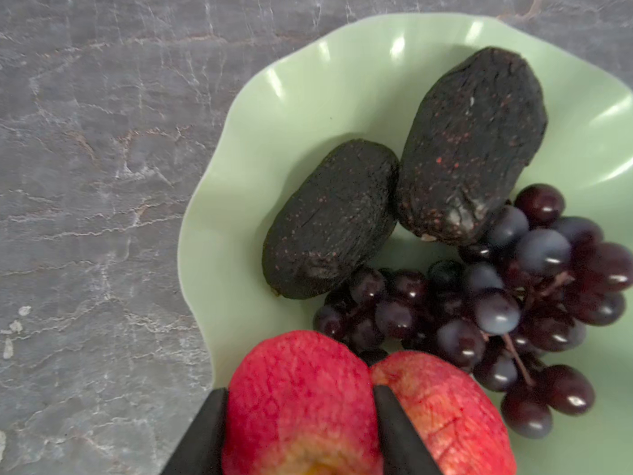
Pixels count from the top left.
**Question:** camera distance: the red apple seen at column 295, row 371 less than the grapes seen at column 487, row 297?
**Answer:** yes

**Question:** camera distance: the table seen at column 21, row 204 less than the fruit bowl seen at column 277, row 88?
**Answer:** no

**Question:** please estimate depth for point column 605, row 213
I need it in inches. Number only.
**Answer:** 6.5

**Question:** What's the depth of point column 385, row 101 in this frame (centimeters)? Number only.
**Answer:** 17.2

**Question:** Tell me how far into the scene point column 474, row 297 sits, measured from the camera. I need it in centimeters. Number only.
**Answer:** 13.5

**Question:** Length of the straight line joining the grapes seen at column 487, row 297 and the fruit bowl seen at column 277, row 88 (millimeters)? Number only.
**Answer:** 127

